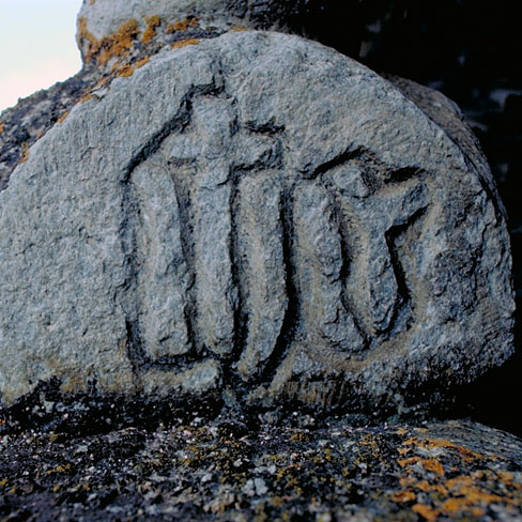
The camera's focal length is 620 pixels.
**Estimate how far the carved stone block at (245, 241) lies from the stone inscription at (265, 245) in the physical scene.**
17 mm

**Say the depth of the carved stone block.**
471 mm

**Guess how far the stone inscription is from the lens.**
465 mm

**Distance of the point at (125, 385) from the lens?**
465 mm

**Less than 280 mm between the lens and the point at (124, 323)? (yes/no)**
no

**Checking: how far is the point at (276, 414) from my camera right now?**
477 mm

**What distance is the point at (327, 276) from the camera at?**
468 mm

